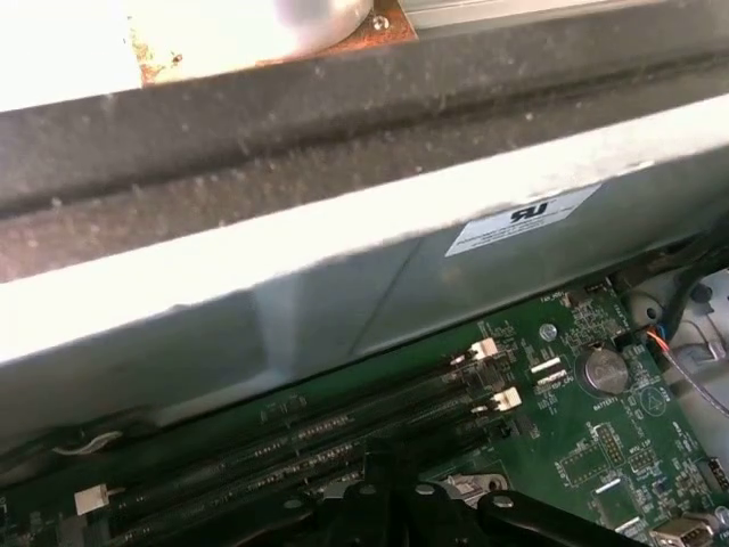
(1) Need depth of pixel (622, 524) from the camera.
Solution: ~17.6 cm.
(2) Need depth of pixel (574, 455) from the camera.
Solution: ~18.3 cm.
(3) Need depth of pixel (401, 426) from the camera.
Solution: ~17.5 cm.
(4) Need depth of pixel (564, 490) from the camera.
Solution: ~17.7 cm.
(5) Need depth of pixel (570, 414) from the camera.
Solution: ~18.9 cm.
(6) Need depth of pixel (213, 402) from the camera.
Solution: ~16.5 cm.
